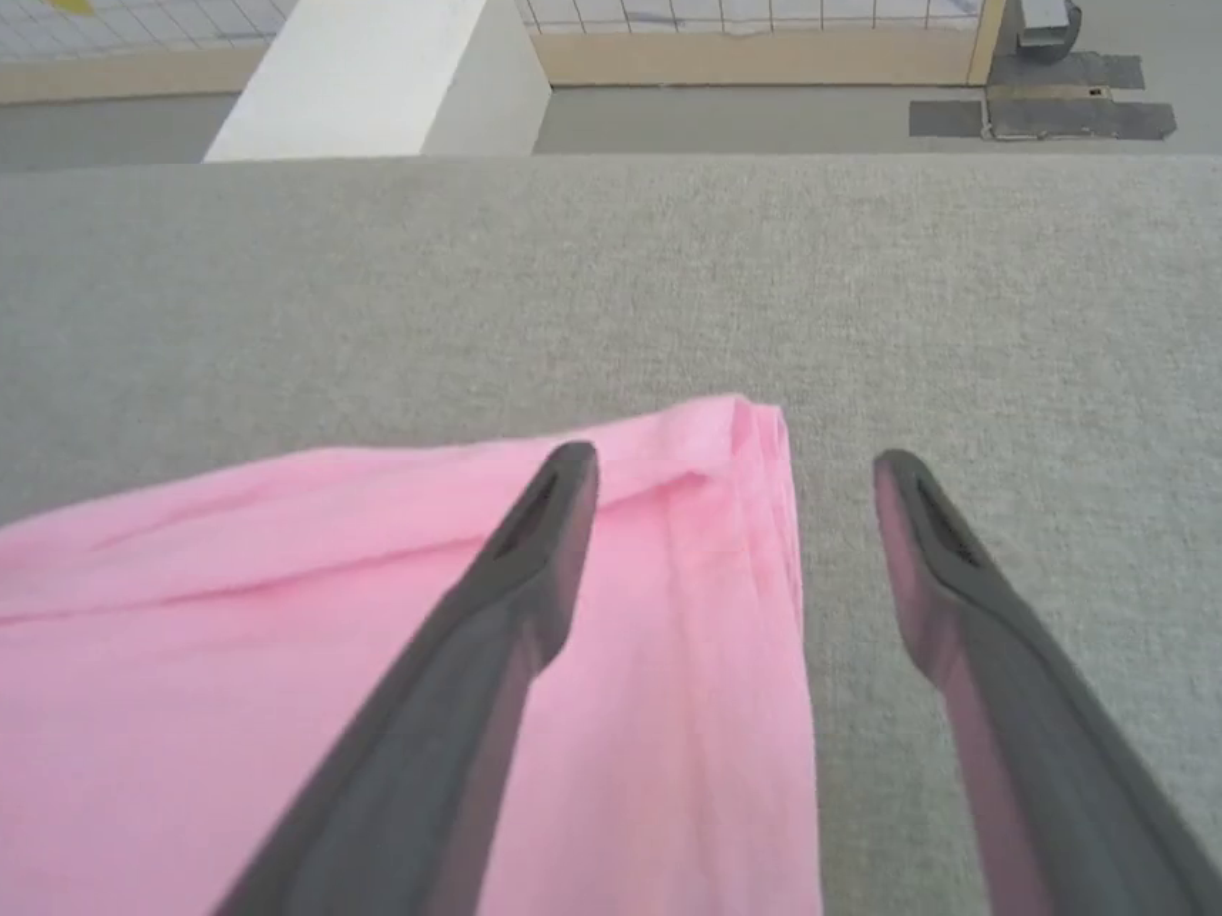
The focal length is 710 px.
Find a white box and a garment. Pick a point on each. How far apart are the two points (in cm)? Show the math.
White box: pixel (380, 70), depth ≈ 62.7 cm
Garment: pixel (154, 646), depth ≈ 17.0 cm
Gap across the image ≈ 39.0 cm
Depth gap = 62.7 - 17.0 = 45.7 cm
Straight-line distance = sqrt(gap across the image^2 + depth gap^2) = sqrt(39.0^2 + 45.7^2) = 60.1 cm
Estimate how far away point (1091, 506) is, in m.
0.17
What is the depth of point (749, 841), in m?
0.14
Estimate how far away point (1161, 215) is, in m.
0.21
